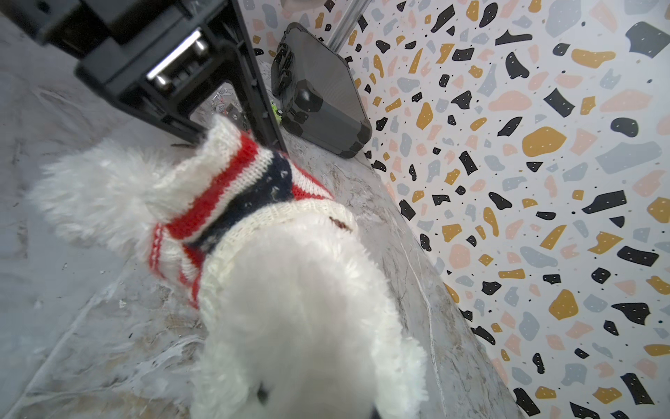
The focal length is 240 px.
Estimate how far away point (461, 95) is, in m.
0.58
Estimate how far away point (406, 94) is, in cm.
66.0
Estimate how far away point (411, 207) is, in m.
0.69
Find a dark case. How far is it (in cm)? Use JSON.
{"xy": [315, 92], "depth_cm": 48.6}
